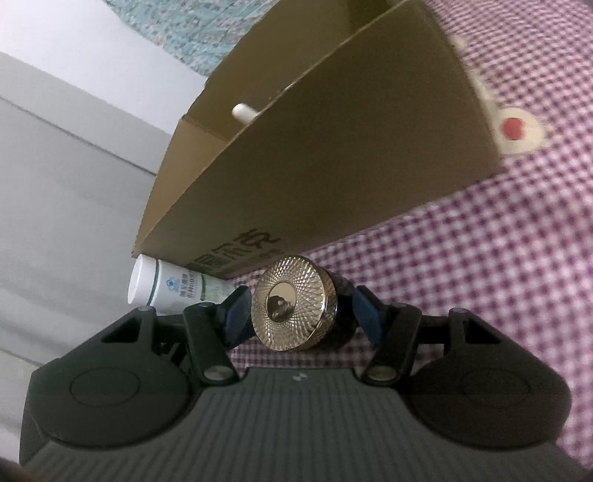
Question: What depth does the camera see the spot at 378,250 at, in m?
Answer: About 0.213 m.

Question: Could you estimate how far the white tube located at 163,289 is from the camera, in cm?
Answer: About 24.8 cm.

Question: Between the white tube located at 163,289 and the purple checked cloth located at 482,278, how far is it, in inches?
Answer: About 10.7 in.

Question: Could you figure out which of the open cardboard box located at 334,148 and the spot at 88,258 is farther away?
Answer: The spot at 88,258.

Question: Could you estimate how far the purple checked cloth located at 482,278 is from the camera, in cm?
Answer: About 14.8 cm.

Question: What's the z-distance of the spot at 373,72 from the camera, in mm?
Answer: About 100 mm.

